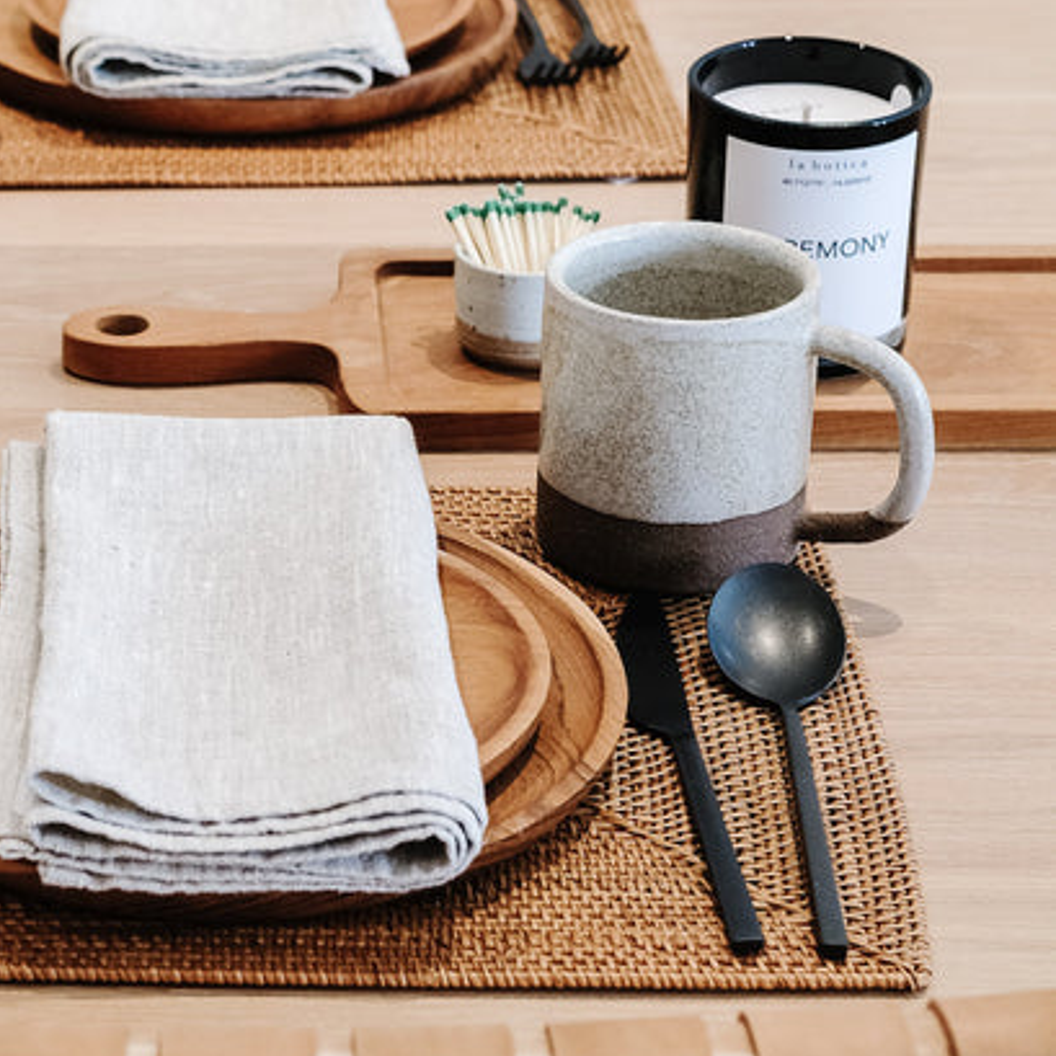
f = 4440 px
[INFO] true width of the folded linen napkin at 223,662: 18 cm
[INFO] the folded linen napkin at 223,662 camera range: 143 cm
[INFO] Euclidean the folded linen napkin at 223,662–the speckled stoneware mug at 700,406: 19 cm
